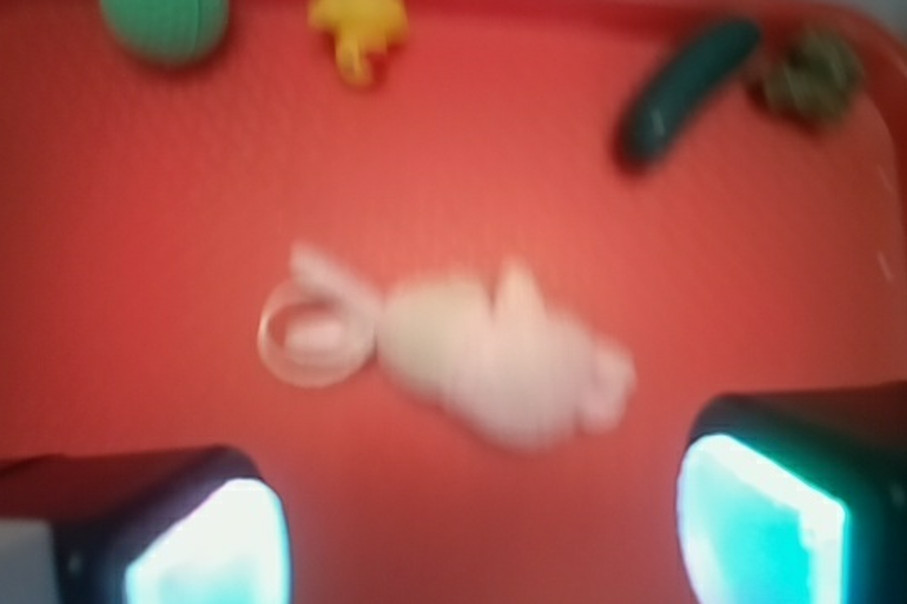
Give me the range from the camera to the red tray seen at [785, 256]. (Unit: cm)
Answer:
That's 20.1 cm.
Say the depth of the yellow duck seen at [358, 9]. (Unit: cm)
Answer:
It's roughly 18.3 cm from the lens.
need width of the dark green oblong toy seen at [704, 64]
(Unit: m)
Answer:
roughly 0.018 m
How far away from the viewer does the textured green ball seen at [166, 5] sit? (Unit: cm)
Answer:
Approximately 16.9 cm.
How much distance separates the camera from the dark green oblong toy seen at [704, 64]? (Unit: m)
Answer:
0.189 m.
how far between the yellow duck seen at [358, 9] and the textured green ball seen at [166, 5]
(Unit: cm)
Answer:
6.1 cm
